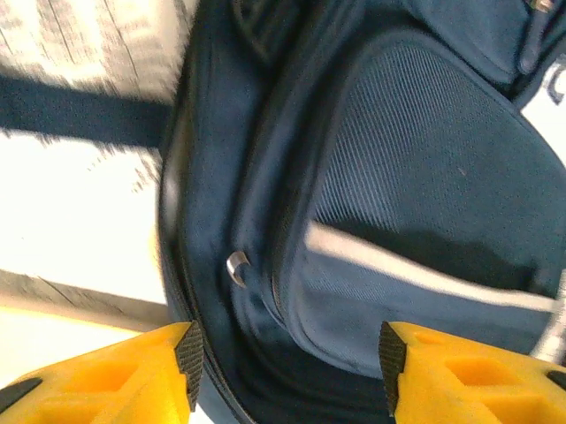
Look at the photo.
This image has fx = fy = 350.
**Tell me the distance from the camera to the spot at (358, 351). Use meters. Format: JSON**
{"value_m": 0.167}

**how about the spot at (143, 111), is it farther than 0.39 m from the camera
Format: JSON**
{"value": false}

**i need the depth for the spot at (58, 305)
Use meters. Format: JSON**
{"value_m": 0.164}

